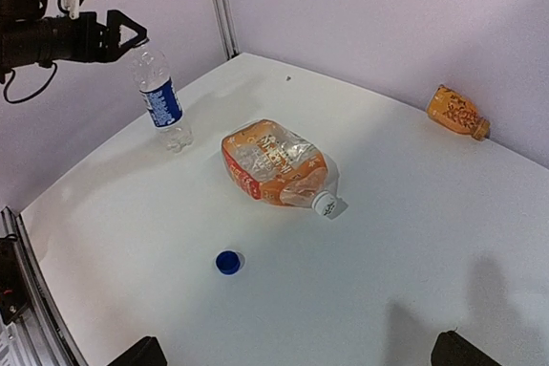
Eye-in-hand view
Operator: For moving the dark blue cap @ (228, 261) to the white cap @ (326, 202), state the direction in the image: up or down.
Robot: Up.
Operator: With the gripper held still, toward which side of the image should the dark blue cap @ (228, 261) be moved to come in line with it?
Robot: Right.
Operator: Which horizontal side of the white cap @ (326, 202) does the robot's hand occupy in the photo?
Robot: Left.
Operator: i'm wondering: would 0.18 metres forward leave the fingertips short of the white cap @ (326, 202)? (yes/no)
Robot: Yes.
